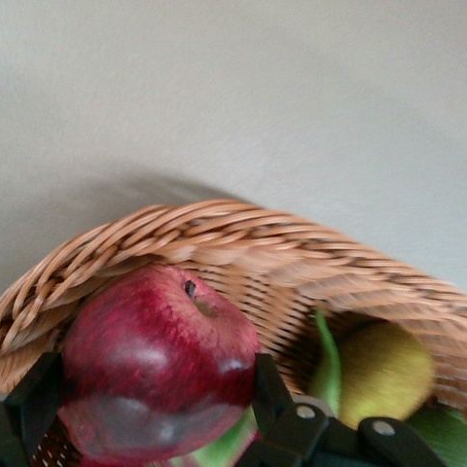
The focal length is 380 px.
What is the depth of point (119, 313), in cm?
12.8
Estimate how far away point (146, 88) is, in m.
0.200
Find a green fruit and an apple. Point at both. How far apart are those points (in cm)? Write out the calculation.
Green fruit: at (387, 367), depth ≈ 20.9 cm
Apple: at (159, 350), depth ≈ 12.1 cm
Offset in the image plane ≈ 12.8 cm
Depth offset = 20.9 − 12.1 = 8.8 cm
Distance = √(offset in the image plane² + depth offset²) = √(12.8² + 8.8²) = 15.5 cm
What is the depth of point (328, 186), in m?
0.233
